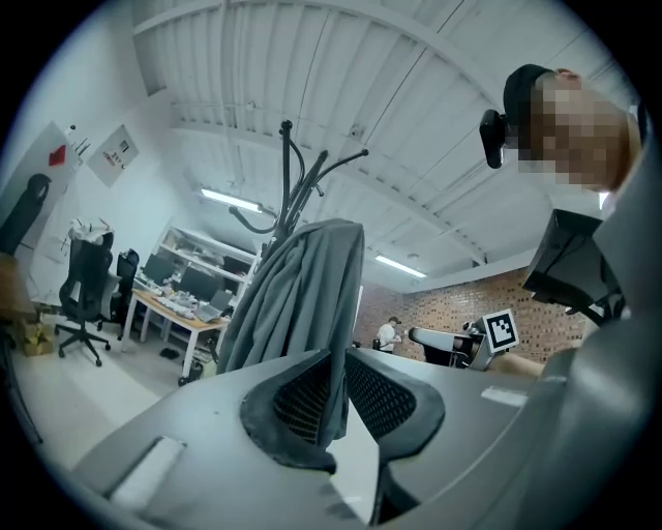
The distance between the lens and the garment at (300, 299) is 0.25 meters.
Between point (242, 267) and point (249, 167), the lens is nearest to point (249, 167).
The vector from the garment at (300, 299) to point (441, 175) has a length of 1.98 meters.
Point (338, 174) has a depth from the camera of 1.62 meters.
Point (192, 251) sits 2.68 meters from the camera.
